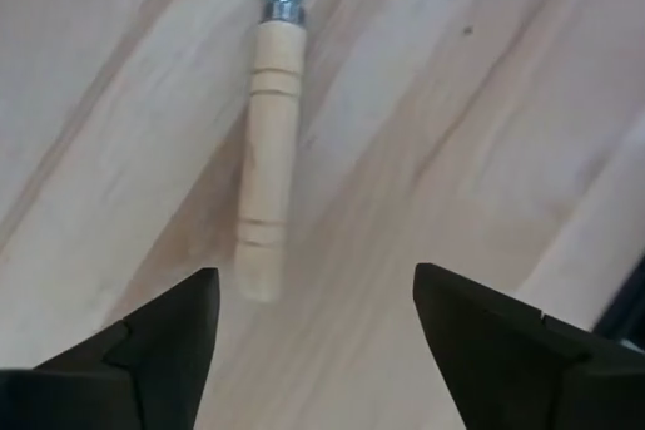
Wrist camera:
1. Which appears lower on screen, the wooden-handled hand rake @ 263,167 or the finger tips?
The finger tips.
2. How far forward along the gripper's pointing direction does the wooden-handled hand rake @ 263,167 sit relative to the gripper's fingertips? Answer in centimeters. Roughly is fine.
4 cm.
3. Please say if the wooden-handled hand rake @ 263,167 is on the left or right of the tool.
Left.
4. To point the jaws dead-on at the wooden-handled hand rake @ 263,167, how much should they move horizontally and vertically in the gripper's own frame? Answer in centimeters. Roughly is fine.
1 cm left; 2 cm up.
